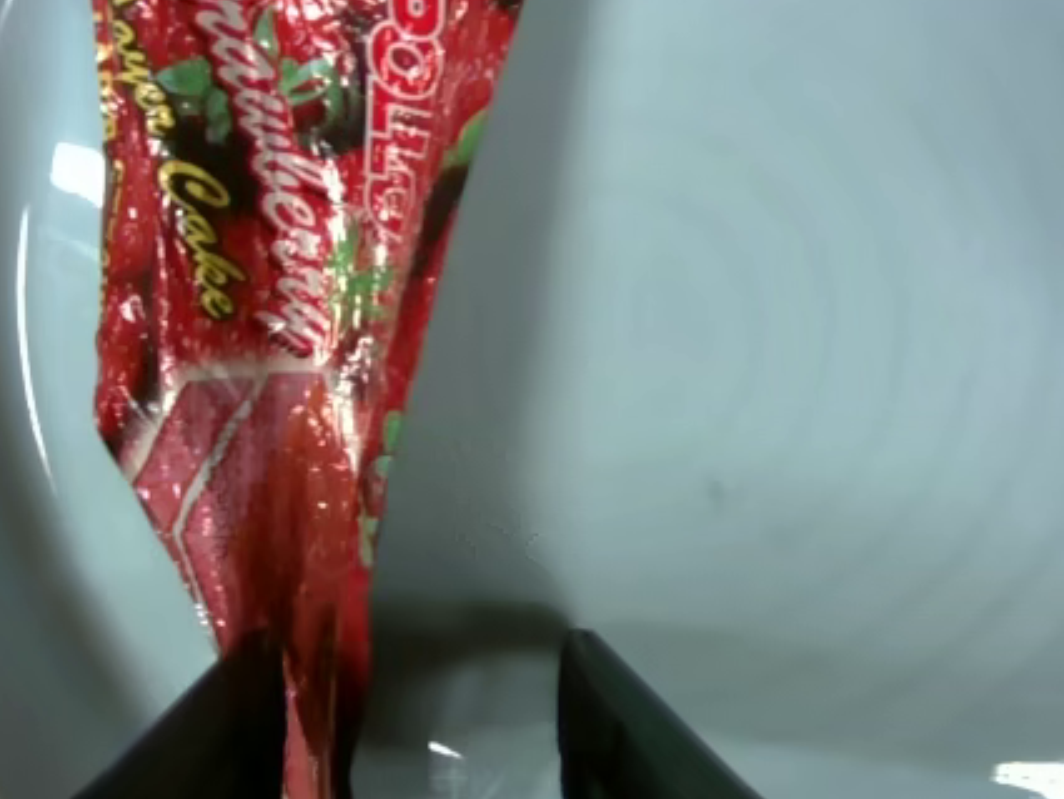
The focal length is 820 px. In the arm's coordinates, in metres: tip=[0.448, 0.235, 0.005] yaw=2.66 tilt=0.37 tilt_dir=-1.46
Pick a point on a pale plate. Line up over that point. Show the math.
Pale plate: pixel (819, 422)
Where the gripper would land: (432, 639)
Offset right in the picture ≈ 0.044 m
Offset up in the picture ≈ 0.030 m
Picture right, in the arm's axes = (cos(yaw), sin(yaw)) = (cos(2.66), sin(2.66)) = (-0.886, 0.463)
Picture up, in the arm's axes = (-sin(yaw), cos(yaw)) = (-0.463, -0.886)
Move = offset right · picture right + offset up · picture up = 0.044 · (-0.886, 0.463) + 0.030 · (-0.463, -0.886) = (-0.053, -0.006) m
Goal = tip + move = (0.448, 0.235) + (-0.053, -0.006) = (0.395, 0.229) m
Distance to move = √((-0.053)² + (-0.006)²) = 0.053 m
Lined up already (within 0.02 m)? 0.053 ≥ 0.02, so no
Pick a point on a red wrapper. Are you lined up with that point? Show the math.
Red wrapper: pixel (304, 36)
Where the gripper would land: (432, 639)
Offset right in the picture ≈ -0.010 m
Offset up in the picture ≈ 0.069 m
Picture right, in the arm's axes = (cos(yaw), sin(yaw)) = (cos(2.66), sin(2.66)) = (-0.886, 0.463)
Picture up, in the arm's axes = (-sin(yaw), cos(yaw)) = (-0.463, -0.886)
Move = offset right · picture right + offset up · picture up = -0.010 · (-0.886, 0.463) + 0.069 · (-0.463, -0.886) = (-0.023, -0.066) m
Goal = tip + move = (0.448, 0.235) + (-0.023, -0.066) = (0.425, 0.169) m
Distance to move = √((-0.023)² + (-0.066)²) = 0.070 m
Lined up (within 0.02 m)? 0.070 ≥ 0.02, so no
